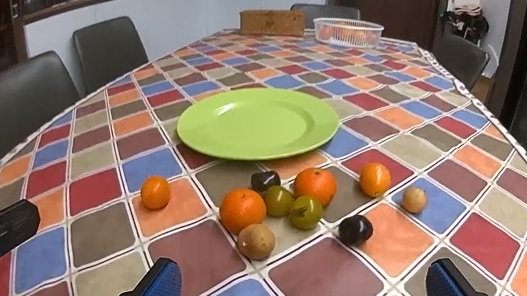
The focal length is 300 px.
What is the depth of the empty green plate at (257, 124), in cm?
40.5
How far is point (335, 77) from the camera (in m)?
0.641
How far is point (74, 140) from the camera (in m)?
0.374
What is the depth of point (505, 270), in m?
0.222
